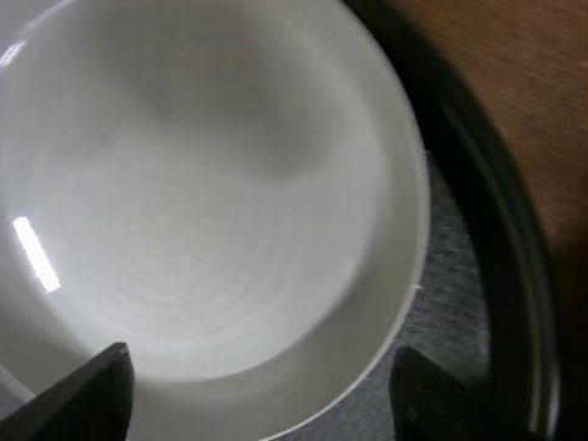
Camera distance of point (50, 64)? 0.143 m.
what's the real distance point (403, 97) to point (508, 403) 0.122 m.
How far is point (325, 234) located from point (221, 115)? 0.060 m.
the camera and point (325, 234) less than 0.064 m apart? No.
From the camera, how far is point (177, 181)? 0.154 m.
